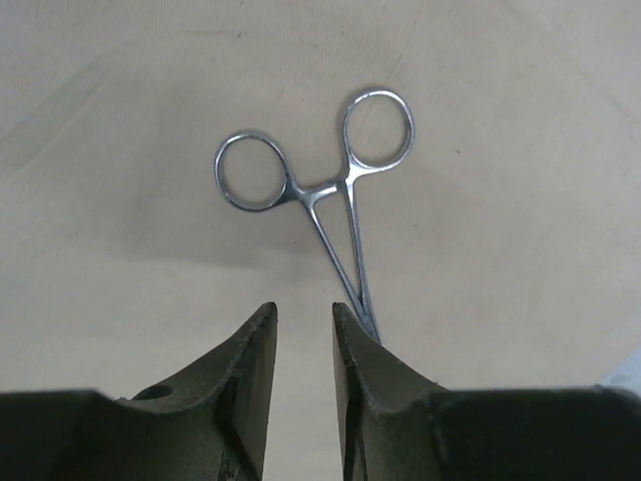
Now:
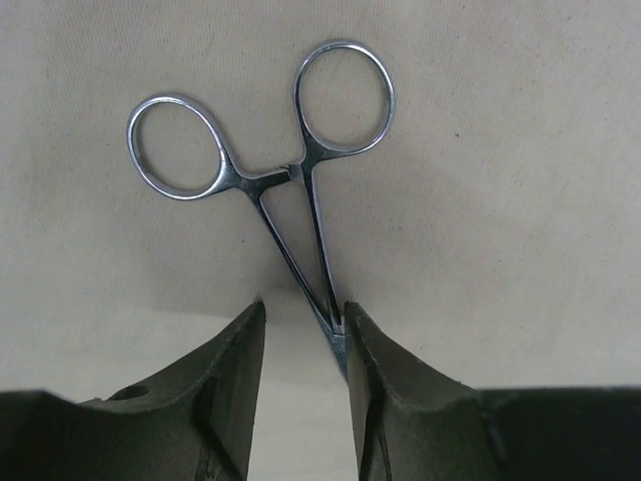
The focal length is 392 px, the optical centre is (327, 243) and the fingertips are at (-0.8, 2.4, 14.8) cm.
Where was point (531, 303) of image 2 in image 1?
[517, 279]
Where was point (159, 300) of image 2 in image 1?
[224, 295]
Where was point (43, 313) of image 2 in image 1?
[127, 311]
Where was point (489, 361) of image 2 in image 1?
[485, 330]
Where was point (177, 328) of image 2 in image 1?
[236, 318]
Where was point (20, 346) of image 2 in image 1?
[104, 342]
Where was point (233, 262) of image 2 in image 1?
[287, 259]
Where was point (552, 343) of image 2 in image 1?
[535, 311]
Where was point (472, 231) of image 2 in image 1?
[470, 225]
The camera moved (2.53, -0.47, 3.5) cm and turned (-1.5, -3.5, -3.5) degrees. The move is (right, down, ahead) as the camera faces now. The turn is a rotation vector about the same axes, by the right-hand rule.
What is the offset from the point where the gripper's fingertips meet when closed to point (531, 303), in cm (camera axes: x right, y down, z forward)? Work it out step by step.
Match in image 1: (517, 279)
Lens distortion: small
Without the rotation = (517, 279) rotated by (1.5, 3.5, 3.5) degrees = (545, 282)
Shift in y = 282 - 303 = -21 px
Pixels from centre = 282 - 243 = 39 px
Depth = (focal length * move down - pixels from centre * move ahead) / shift = (392 * (-0.47) - 39 * 3.5) / (-21) = (-184.24 - 136.5) / (-21) = -320.74 / (-21) = 15.3 cm
Right of the camera = (x - centre x) * depth / focal length = (531 - 327) * 15.3 / 392 = 8.0 cm
Down from the camera = (y - centre y) * depth / focal length = (303 - 243) * 15.3 / 392 = 2.3 cm
From the fingertips = (right, down, depth) - fingertips = (8.0, 2.3, 15.3) - (-0.8, 2.4, 14.8) = (8.8, -0.1, 0.5) cm
Between the fingers? no
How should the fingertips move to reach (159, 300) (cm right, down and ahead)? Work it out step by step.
Match in image 1: (224, 295)
Lens distortion: small
Without the rotation = (224, 295) rotated by (1.5, 3.5, 3.5) degrees = (247, 278)
Shift in x = 247 - 159 = 88 px
Pixels from centre = 247 - 327 = -80 px
Depth = (focal length * move right - pixels from centre * move ahead) / shift = (392 * 2.53 - (-80) * 3.5) / 88 = (991.76 - (-280)) / 88 = 1271.76 / 88 = 14.5 cm
Right of the camera = (x - centre x) * depth / focal length = (159 - 327) * 14.5 / 392 = -6.2 cm
Down from the camera = (y - centre y) * depth / focal length = (300 - 243) * 14.5 / 392 = 2.1 cm
From the fingertips = (right, down, depth) - fingertips = (-6.2, 2.1, 14.5) - (-0.8, 2.4, 14.8) = (-5.4, -0.3, -0.3) cm
Between the fingers? no
